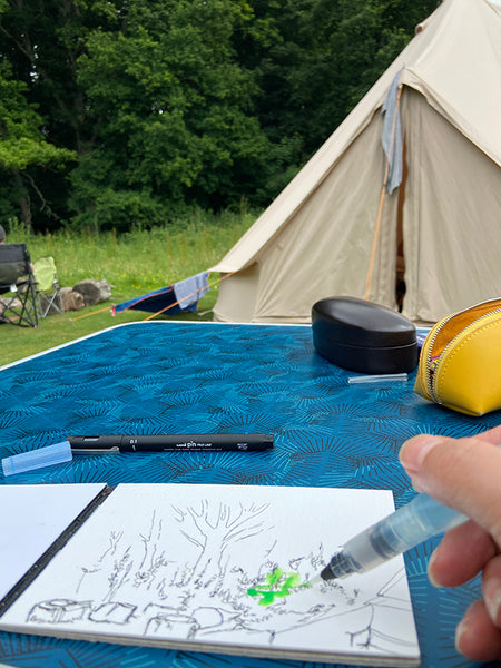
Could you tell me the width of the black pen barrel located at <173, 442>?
0.9 centimeters
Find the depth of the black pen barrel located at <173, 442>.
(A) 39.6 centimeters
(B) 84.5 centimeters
A
